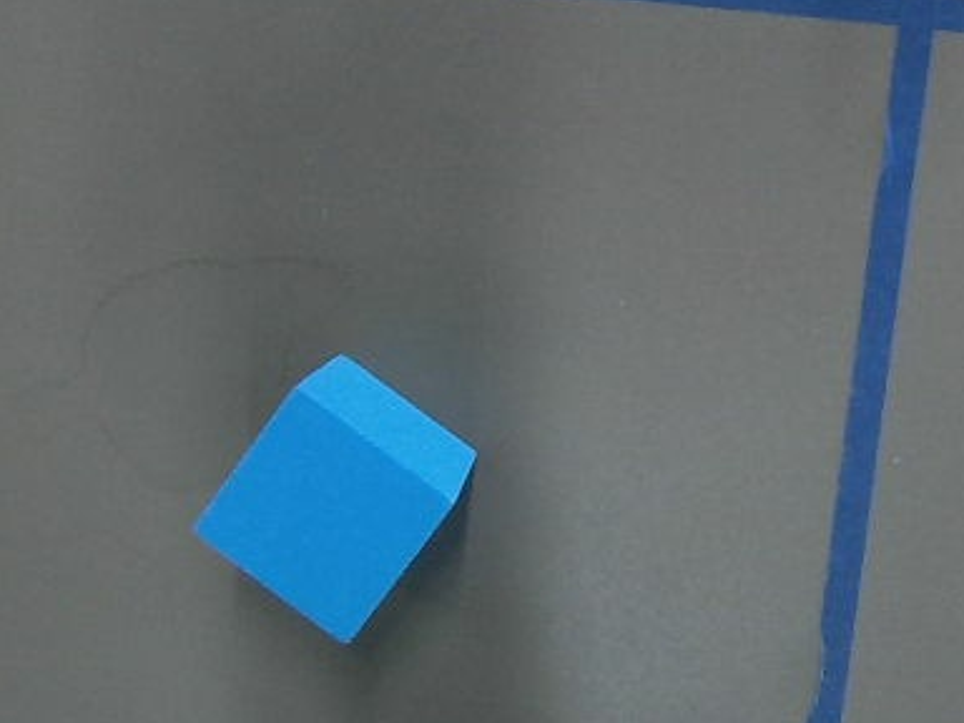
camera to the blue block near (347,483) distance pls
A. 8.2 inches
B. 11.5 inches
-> B. 11.5 inches
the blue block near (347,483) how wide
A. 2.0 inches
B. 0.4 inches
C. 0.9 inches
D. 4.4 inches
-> A. 2.0 inches
